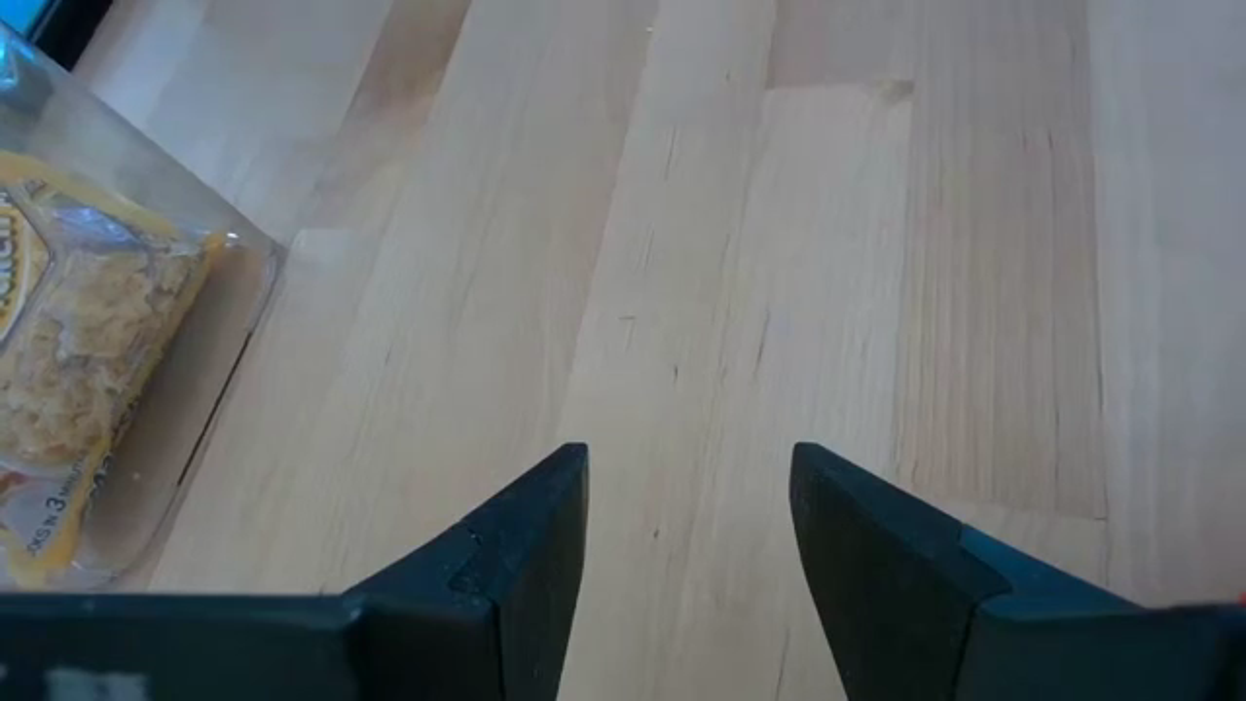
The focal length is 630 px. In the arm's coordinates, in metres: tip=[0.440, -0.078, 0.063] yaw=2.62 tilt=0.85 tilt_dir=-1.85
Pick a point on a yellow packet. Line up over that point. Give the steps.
Yellow packet: pixel (78, 370)
Where the gripper would land: (735, 538)
Error right in the picture: about -0.216 m
Error up in the picture: about 0.060 m
Picture right, in the arm's axes = (cos(yaw), sin(yaw)) = (cos(2.62), sin(2.62)) = (-0.867, 0.498)
Picture up, in the arm's axes = (-sin(yaw), cos(yaw)) = (-0.498, -0.867)
Move = error right * picture right + error up * picture up = -0.216 * (-0.867, 0.498) + 0.060 * (-0.498, -0.867) = (0.157, -0.160) m
Target = tip + move = (0.440, -0.078) + (0.157, -0.160) = (0.597, -0.238) m
Length of the move = sqrt(0.157^2 + (-0.160)^2) = 0.224 m
Lined up already (within 0.02 m)? 0.224 >= 0.02, so no
